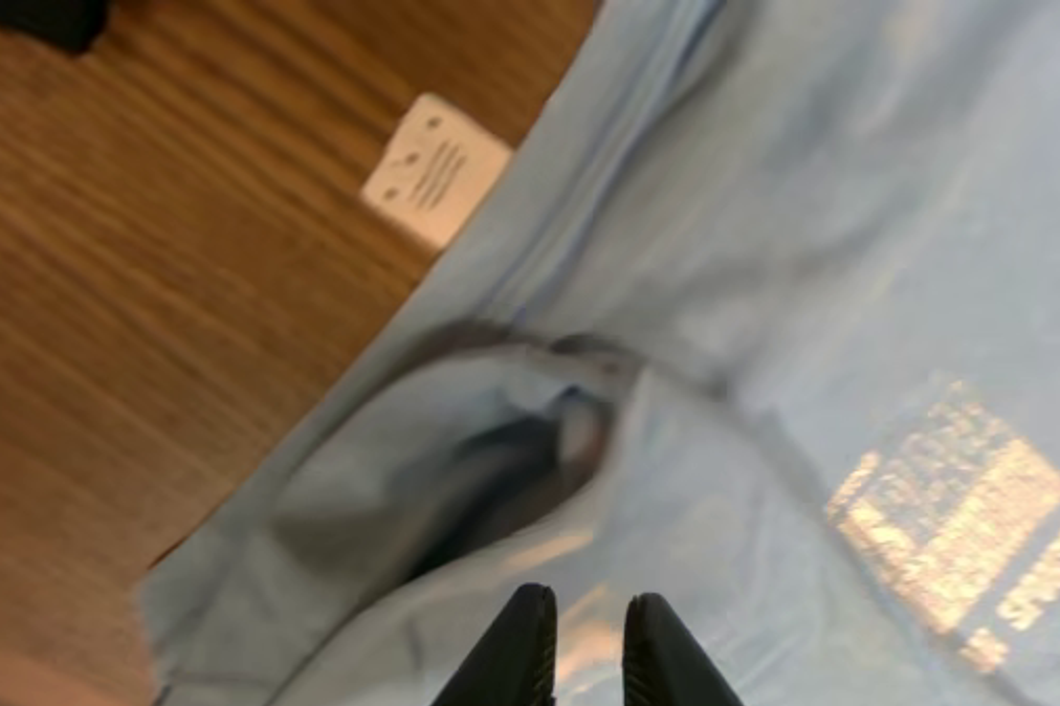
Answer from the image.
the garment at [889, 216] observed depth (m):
0.160
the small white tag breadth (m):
0.022
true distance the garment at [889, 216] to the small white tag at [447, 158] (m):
0.103
